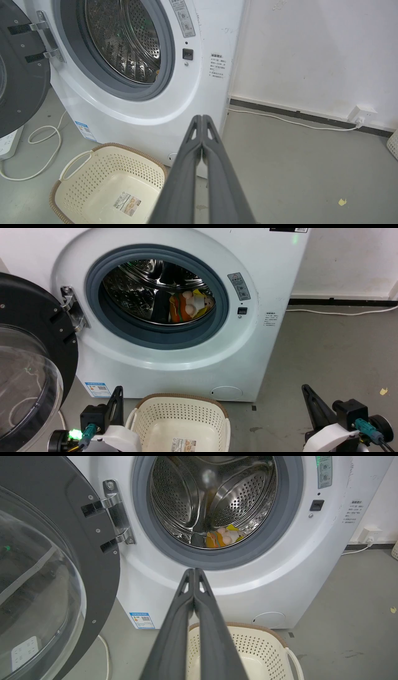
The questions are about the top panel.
| camera range to point (267, 170) | 67.0 cm |
| 3D distance between the socket at (361, 113) and point (38, 167) | 157.7 cm |
| point (56, 156) / point (213, 56) distance | 83.8 cm |
| point (214, 43) depth value | 28.6 cm |
| the socket at (361, 113) distance from lens | 75.1 cm |
| range point (214, 43) to point (266, 164) | 60.2 cm |
| point (213, 56) z-depth | 30.0 cm |
